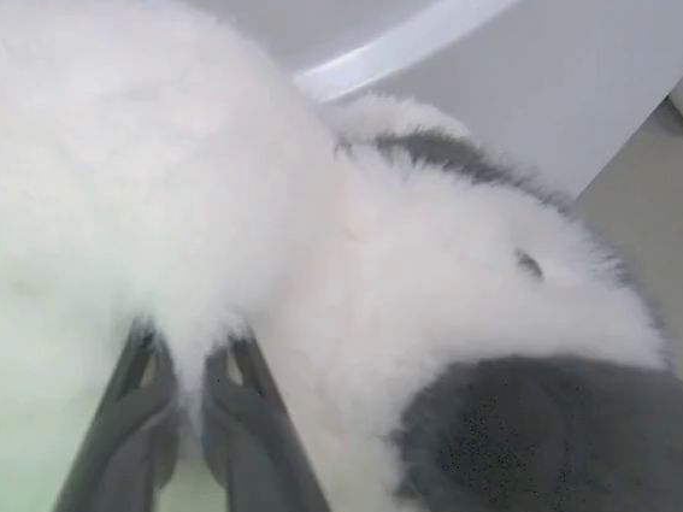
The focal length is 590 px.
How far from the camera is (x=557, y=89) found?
0.34m

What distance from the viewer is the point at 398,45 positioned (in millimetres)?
303

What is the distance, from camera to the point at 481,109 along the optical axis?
1.103ft

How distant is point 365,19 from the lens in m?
0.29

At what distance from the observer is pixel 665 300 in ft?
2.04

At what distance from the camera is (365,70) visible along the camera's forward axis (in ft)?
1.01

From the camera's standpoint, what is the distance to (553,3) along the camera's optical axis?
0.944 feet

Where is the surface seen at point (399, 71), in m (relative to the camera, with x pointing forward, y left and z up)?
(0.304, -0.026, 0.090)

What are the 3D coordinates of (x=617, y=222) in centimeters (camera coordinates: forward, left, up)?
(66.3, -26.9, 3.3)

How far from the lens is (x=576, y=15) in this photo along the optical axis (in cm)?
29.7

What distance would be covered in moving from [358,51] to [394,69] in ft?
0.07

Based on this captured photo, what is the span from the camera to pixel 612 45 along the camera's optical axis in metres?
0.32

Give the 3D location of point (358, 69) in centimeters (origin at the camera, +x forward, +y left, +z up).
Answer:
(30.8, -0.7, 9.3)
